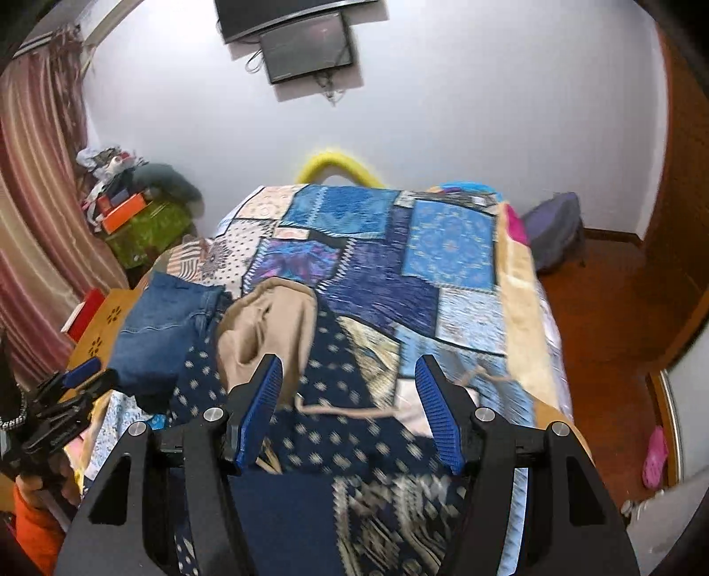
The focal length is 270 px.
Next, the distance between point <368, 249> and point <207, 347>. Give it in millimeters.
Approx. 360 mm.
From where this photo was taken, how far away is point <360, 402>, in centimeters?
Approx. 25.1 cm.
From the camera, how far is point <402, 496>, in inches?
Approx. 7.4 in.
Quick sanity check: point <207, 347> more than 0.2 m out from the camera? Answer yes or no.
Yes.
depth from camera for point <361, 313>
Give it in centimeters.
Approx. 39.0 cm.
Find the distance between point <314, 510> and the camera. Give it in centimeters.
Approx. 20.3 cm.
